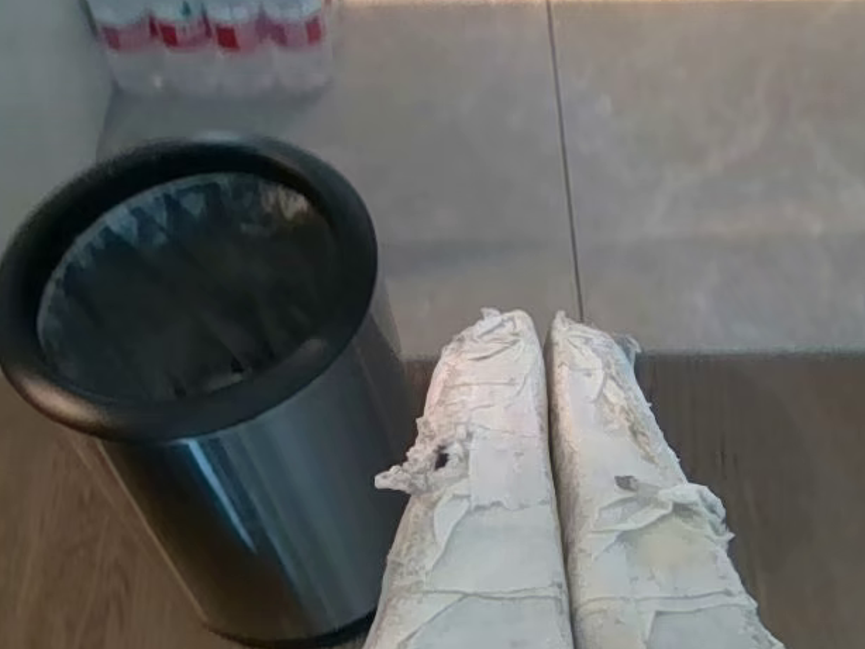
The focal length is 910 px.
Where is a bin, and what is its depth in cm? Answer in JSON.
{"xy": [259, 510], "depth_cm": 52.0}
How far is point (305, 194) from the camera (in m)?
0.528
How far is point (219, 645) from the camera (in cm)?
71.1
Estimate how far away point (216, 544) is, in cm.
55.1
